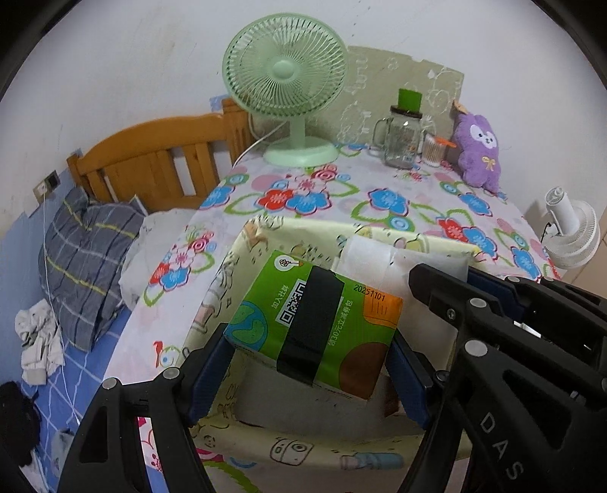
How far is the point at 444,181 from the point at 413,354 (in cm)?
50.5

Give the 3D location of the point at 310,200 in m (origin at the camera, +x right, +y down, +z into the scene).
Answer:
(0.008, -0.107, 0.373)

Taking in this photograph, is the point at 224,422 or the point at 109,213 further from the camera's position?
the point at 109,213

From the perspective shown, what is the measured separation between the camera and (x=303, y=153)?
463mm

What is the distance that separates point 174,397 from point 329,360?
6.4cm

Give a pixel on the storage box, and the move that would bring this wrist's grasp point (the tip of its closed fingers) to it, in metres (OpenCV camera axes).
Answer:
(266, 235), offset (-0.031, -0.058, 0.053)

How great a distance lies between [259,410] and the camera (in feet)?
0.525

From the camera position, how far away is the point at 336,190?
39.4 cm

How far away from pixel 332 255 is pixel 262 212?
202mm

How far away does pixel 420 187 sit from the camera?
41.2cm

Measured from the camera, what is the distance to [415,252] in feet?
0.423

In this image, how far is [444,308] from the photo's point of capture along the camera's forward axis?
0.084 metres

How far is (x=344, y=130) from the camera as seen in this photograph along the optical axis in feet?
1.801

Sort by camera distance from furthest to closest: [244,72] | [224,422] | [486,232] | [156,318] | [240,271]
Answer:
[486,232] > [244,72] > [156,318] > [240,271] > [224,422]

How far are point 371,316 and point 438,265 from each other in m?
0.051

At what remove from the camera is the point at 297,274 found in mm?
113

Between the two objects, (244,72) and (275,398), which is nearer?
(275,398)

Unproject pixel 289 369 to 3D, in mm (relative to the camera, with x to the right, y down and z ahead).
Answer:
(-7, 45, 94)
